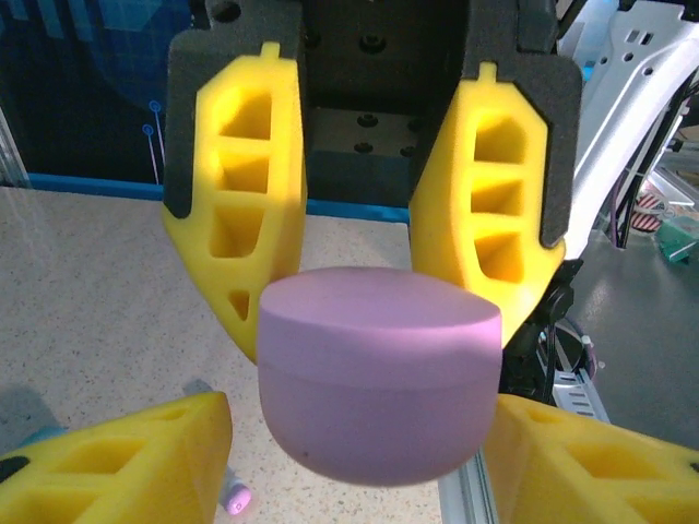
- delta depth the worktop at pixel <98, 284> vs the pinkish bud at pixel <235, 500>? A rough figure will do. Spell it out.
- Twenty centimetres
- I want the one farther from the camera, the charging case at pixel <377, 404> or pixel <549, 380>.
- Pixel <549, 380>
- Compared with pixel <445, 19>, is pixel <205, 368> farther from the camera? Write 1 for yes and 0 for no.
- 1
- Estimate how far from the lens pixel <615, 397> is. A rough figure will do. Spell it out.
- Forty-four centimetres
- Find the depth of pixel <199, 49>. A rough figure will do. Spell it out.
- Eight centimetres
- What distance is pixel <342, 39> from the camera at? A rough figure will do. Spell it out.
- Ten centimetres
